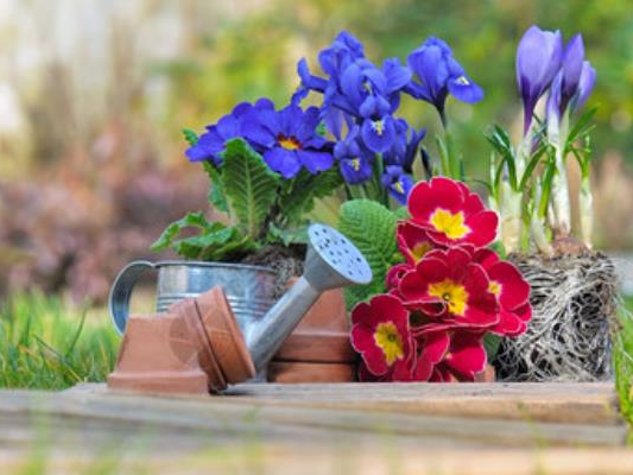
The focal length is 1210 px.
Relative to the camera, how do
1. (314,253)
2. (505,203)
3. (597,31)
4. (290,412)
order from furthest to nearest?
(597,31), (505,203), (314,253), (290,412)

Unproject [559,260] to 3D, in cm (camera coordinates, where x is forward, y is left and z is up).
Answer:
(236, -48, -5)

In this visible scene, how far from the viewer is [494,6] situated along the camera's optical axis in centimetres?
773

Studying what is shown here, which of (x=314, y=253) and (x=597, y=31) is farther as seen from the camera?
(x=597, y=31)

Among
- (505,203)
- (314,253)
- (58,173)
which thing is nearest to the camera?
(314,253)

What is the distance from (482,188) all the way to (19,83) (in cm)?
327

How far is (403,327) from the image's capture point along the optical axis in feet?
7.21

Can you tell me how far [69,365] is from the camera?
2.49m

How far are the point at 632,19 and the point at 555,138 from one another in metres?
5.34

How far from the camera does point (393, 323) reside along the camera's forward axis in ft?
7.26

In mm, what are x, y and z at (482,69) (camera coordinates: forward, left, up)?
(7523, -1038, 1049)

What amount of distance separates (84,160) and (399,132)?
4337mm

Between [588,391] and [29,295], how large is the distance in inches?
160

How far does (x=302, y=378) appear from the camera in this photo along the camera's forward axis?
222 centimetres

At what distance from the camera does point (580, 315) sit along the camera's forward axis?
7.68ft

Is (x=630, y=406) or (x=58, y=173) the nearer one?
(x=630, y=406)

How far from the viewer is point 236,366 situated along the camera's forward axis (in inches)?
76.9

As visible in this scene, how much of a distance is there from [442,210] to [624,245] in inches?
252

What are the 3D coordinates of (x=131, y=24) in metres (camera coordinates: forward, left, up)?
(7.75, 1.19, 1.37)

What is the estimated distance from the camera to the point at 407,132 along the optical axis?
253cm

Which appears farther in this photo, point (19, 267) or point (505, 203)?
point (19, 267)

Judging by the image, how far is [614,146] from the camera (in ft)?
31.5

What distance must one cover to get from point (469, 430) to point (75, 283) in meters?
4.42
